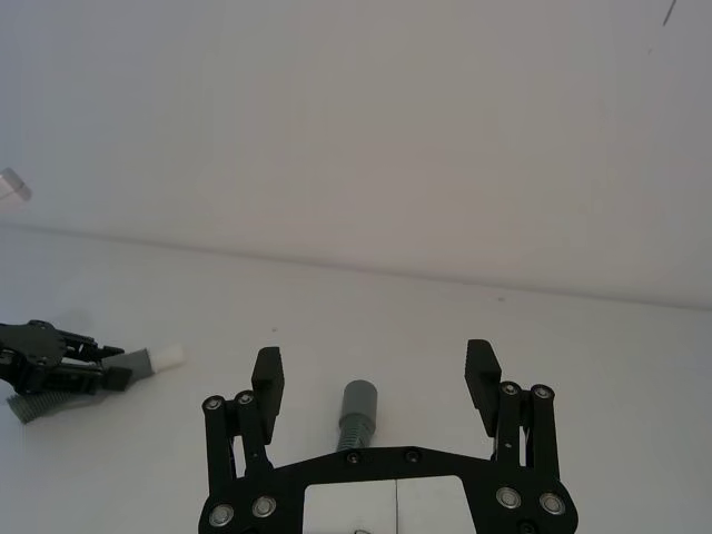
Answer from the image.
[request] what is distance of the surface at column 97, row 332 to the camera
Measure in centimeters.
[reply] Looks like 45.1 centimeters.
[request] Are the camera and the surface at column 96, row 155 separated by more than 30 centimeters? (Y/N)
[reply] Y.
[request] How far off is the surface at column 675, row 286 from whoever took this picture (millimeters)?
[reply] Somewhere near 540 millimeters.
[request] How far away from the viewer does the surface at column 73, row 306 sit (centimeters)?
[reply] I'd say 48.6 centimeters.
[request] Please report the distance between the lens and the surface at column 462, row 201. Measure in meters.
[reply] Roughly 0.544 meters from the viewpoint.
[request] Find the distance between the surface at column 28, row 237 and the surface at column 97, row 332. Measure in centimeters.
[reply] It's about 28.0 centimeters.
